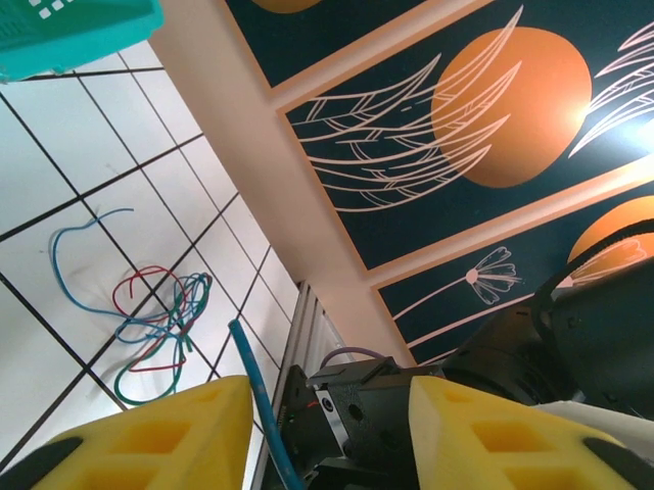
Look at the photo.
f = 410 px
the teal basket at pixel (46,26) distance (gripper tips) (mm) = 418
